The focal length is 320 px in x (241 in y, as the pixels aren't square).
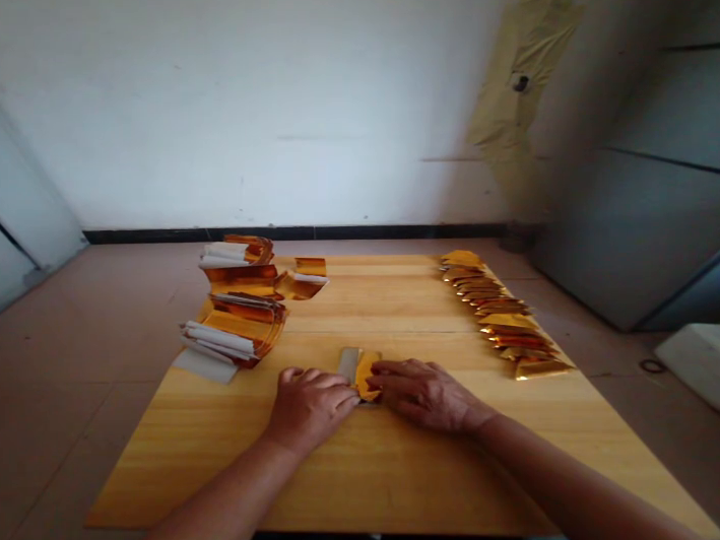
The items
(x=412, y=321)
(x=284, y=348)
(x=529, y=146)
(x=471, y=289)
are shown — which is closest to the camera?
(x=284, y=348)

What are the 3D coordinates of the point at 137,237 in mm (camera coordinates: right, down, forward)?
(-1323, -253, 1744)

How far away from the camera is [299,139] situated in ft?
4.643

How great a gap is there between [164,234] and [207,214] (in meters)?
0.360

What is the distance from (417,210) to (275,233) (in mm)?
843

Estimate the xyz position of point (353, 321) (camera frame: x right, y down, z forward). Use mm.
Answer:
(-13, 119, 573)

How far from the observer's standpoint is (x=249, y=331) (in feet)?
1.658

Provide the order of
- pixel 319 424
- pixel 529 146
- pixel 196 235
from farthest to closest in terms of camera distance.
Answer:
pixel 196 235 > pixel 529 146 > pixel 319 424

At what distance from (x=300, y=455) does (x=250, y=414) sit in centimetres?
10.9

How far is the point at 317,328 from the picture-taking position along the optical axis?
553 mm

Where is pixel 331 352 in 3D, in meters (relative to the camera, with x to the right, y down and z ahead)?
(-0.046, 0.171, 0.510)

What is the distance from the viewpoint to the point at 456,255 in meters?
0.759

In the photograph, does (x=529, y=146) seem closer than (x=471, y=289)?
No

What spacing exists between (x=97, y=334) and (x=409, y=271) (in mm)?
1185

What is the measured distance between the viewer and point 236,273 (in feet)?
2.249

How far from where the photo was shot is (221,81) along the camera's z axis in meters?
1.191

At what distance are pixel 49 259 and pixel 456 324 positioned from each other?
192.0 cm

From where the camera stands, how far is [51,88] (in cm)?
104.3

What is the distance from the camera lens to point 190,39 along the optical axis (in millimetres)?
1086

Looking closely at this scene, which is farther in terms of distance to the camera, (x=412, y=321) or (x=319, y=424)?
(x=412, y=321)

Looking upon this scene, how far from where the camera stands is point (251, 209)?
1.614 metres

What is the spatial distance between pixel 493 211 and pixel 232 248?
5.532ft
